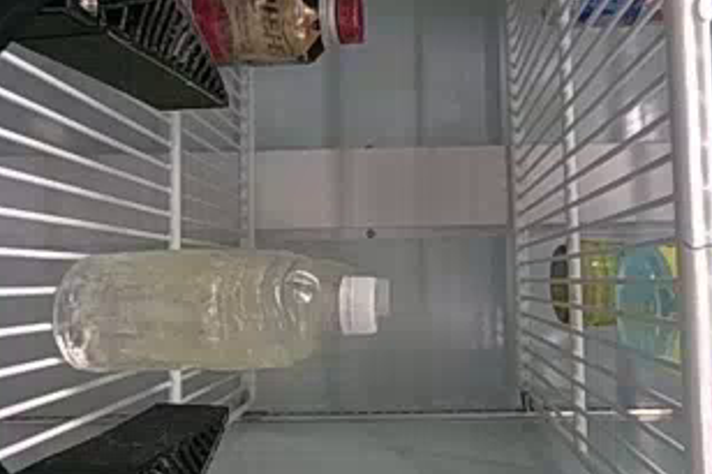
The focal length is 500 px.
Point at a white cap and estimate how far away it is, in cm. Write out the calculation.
Position in the image: (366, 292)
Opposite edges: (365, 278), (365, 334)
Apparent size = 334 − 278 = 56 px
Real size ≈ 2.8 cm
Depth = focal length × real size / apparent size = 500 × 2.8 / 56 = 25.0 cm
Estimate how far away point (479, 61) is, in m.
0.55
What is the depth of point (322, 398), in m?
0.54
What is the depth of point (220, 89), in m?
0.17
